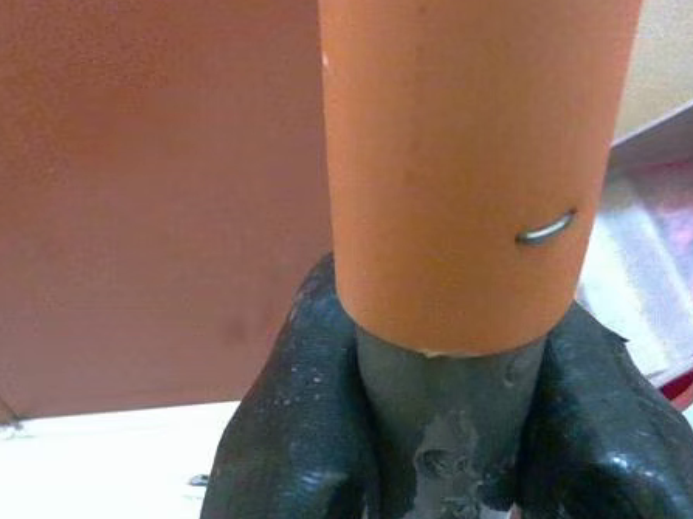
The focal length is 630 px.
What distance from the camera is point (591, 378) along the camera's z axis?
0.07m

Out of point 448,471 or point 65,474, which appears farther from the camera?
point 65,474

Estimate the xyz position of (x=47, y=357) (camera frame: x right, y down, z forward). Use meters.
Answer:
(-0.447, 0.147, 0.960)

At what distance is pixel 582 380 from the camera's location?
6.5 centimetres

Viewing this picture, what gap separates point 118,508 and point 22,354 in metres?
0.27

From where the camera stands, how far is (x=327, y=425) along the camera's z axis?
2.45 inches

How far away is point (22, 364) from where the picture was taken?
0.97 m

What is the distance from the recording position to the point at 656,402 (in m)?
0.06

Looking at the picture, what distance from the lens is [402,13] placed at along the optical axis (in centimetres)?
5.3

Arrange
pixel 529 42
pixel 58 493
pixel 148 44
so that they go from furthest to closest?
pixel 58 493 > pixel 148 44 > pixel 529 42

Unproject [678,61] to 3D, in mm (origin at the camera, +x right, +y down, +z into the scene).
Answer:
(333, -199, 616)

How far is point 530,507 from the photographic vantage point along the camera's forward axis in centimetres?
7.0

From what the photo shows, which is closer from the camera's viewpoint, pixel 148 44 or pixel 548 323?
pixel 548 323

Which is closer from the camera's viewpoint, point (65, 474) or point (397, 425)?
point (397, 425)

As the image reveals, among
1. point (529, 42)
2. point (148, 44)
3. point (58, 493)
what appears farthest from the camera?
point (58, 493)

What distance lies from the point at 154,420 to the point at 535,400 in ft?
3.43

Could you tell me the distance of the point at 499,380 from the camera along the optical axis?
0.06 m

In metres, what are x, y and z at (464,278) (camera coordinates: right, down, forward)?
(0.010, 0.002, 0.055)

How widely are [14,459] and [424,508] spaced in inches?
43.79

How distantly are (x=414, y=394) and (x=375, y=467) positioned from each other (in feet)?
0.04

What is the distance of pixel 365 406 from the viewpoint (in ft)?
0.23
